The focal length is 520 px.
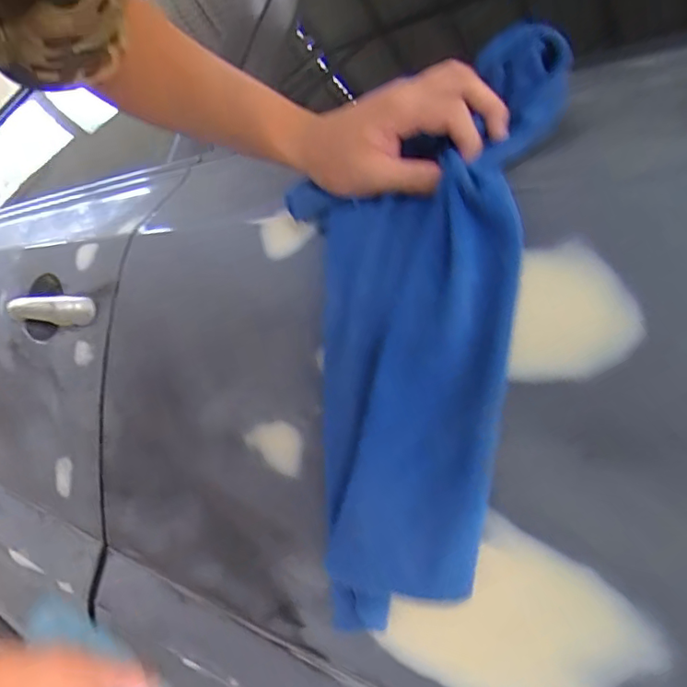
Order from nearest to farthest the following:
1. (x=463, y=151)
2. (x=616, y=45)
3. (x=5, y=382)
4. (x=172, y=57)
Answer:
(x=463, y=151)
(x=172, y=57)
(x=616, y=45)
(x=5, y=382)

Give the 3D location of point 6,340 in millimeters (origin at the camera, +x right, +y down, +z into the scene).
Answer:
(-483, -5, 747)

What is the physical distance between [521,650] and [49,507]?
60.8 centimetres

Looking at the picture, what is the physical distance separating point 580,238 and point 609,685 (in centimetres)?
25.5

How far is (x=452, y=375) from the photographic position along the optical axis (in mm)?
315

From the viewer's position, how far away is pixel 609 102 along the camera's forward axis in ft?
1.249

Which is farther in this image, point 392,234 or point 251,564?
point 251,564

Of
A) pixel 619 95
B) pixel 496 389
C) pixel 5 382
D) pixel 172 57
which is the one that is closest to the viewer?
pixel 496 389

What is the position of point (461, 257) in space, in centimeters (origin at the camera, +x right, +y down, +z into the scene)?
(7.3, -5.3, 32.3)

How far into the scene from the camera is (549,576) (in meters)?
0.306

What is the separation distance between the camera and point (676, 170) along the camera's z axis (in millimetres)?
300

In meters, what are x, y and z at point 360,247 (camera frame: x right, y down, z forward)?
(0.012, -0.070, 0.381)

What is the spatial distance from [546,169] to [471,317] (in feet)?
0.651

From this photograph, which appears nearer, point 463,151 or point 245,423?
point 463,151

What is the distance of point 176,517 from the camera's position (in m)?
0.511

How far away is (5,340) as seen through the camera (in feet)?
2.468

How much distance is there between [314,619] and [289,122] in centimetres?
39.1

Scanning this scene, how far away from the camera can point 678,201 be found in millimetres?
298

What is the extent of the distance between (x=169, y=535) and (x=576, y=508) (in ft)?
1.277

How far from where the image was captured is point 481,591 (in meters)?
0.331

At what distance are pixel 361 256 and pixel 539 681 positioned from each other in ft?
0.968

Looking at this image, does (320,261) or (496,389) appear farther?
(320,261)

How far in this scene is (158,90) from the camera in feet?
1.422
